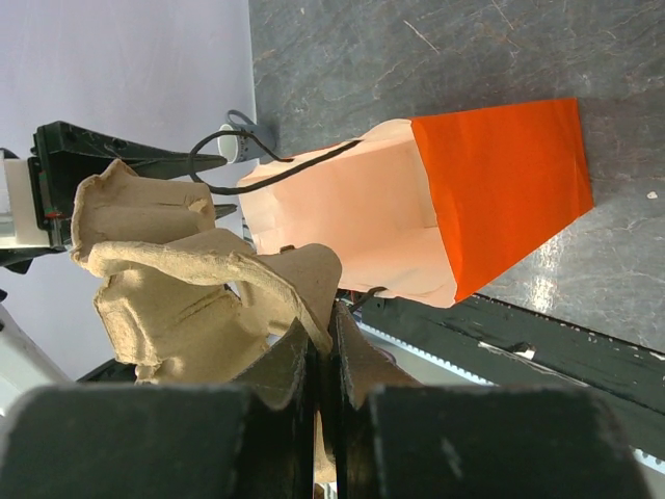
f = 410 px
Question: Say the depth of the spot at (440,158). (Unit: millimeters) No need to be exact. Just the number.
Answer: 228

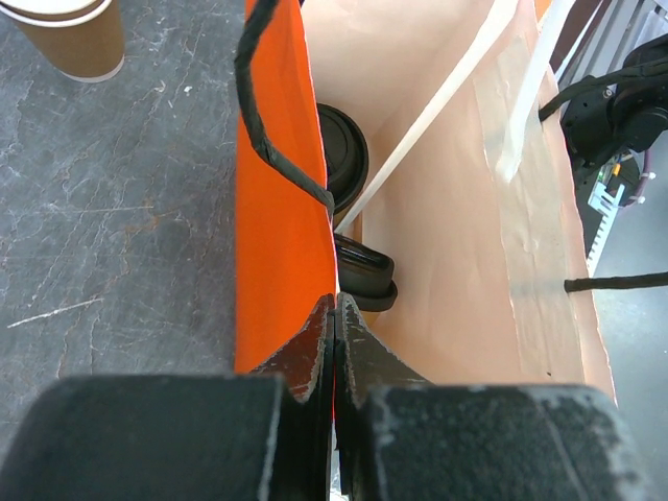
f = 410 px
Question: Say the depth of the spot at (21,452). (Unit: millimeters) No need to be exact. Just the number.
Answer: 31

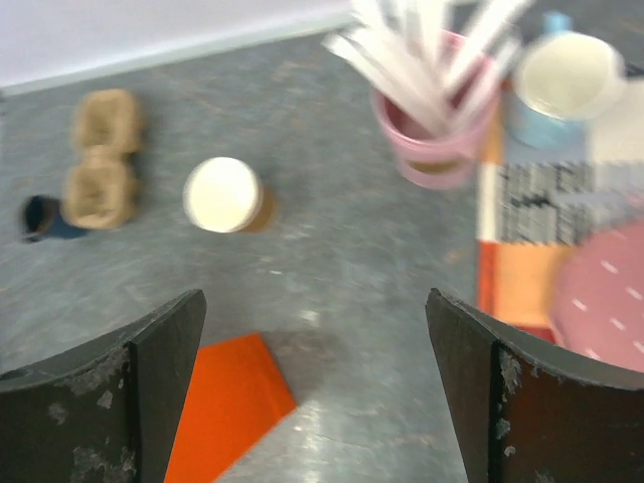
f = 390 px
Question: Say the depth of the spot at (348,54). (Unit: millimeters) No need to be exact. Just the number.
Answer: 330

